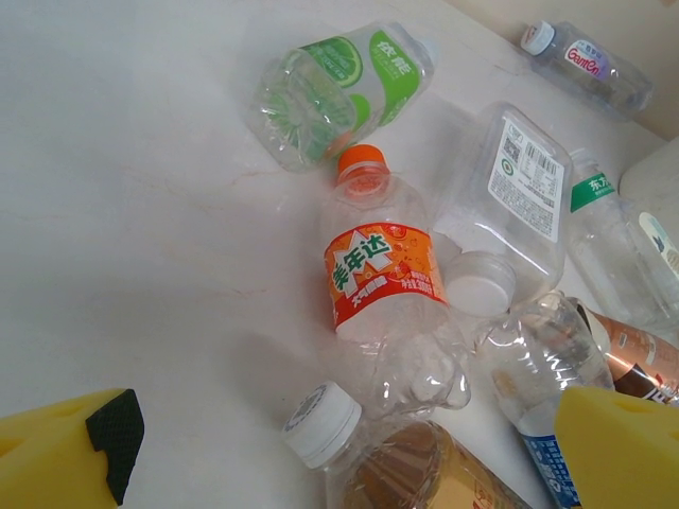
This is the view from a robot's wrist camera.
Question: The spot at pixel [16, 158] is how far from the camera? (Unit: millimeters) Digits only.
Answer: 185

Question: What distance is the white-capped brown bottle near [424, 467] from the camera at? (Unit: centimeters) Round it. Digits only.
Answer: 15

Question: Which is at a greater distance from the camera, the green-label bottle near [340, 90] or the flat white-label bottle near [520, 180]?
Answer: flat white-label bottle

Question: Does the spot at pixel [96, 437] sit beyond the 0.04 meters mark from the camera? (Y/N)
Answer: Y

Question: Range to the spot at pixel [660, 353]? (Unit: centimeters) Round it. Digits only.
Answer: 27

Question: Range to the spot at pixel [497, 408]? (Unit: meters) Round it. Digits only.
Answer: 0.25

